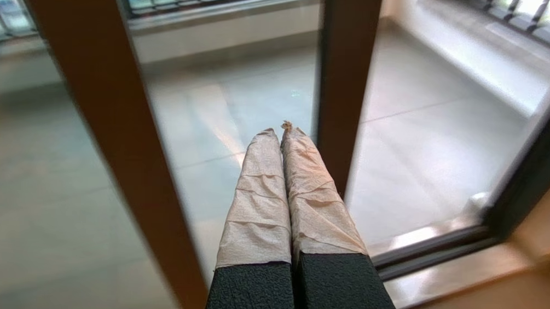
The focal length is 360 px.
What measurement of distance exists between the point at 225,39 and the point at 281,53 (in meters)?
0.336

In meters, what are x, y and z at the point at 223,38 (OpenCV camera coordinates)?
(-0.302, -0.668, 2.043)

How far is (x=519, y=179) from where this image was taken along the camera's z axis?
42.32 inches

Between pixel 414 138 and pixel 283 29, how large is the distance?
3.405 feet

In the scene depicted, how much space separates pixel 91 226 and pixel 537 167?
4.674 ft

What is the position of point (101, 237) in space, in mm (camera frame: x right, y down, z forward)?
(-614, 295, 1199)

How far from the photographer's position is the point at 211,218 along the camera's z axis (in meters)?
1.305

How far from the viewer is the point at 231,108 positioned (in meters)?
1.740

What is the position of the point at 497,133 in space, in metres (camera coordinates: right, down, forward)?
(0.964, -0.092, 1.612)

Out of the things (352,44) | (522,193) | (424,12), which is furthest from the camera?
(424,12)

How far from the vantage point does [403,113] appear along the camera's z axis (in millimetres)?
1711

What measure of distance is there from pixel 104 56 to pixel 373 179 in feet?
4.003

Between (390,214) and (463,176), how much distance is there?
0.367 m

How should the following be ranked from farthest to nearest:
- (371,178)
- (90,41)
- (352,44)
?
(371,178)
(352,44)
(90,41)

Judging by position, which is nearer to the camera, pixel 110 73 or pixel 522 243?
pixel 110 73

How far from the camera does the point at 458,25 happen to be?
5.936 feet

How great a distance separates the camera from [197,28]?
1938mm

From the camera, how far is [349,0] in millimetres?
507

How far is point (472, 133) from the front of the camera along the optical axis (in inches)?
63.54

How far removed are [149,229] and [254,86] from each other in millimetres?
1367

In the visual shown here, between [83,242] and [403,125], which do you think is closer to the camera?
[83,242]

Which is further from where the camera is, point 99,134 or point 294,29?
point 294,29

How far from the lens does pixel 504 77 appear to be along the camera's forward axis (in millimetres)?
1651
